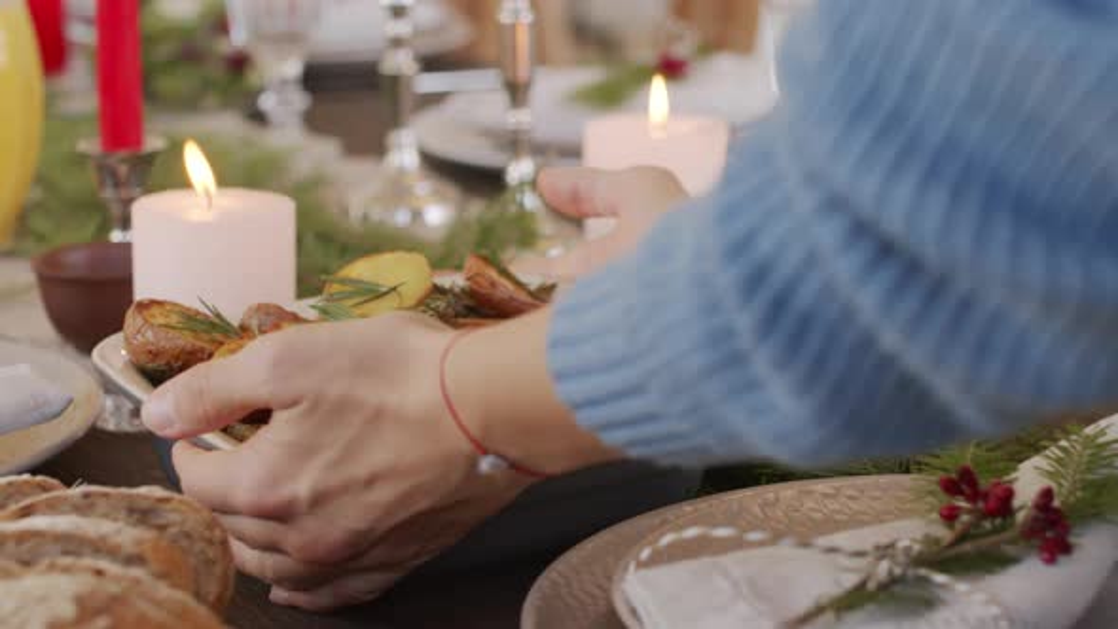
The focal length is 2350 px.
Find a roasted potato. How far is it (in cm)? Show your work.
Location: (171, 338)
Edges: (126, 338), (235, 338)
Size in pixels = 235 - 126 = 109 px
Real size ≈ 4.5 cm
Depth = focal length × real size / size in pixels = 2350 × 4.5 / 109 = 97.0 cm
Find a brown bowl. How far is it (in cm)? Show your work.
Location: (86, 290)
Edges: (80, 349), (91, 243)
Size in pixels = √((91 - 80)² + (349 - 243)²) = 107 px
Real size ≈ 5.2 cm
Depth = focal length × real size / size in pixels = 2350 × 5.2 / 107 = 114.2 cm
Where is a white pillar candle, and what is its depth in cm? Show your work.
Location: (215, 247)
Edges: (133, 241), (294, 252)
Size in pixels = √((294 - 133)² + (252 - 241)²) = 161 px
Real size ≈ 7.3 cm
Depth = focal length × real size / size in pixels = 2350 × 7.3 / 161 = 106.6 cm
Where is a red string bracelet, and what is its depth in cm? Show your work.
Location: (480, 448)
Edges: (440, 357), (501, 468)
Size in pixels = √((501 - 440)² + (468 - 357)²) = 127 px
Real size ≈ 4.7 cm
Depth = focal length × real size / size in pixels = 2350 × 4.7 / 127 = 87.0 cm
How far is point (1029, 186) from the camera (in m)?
0.771
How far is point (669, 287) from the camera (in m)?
0.821
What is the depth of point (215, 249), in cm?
106.4
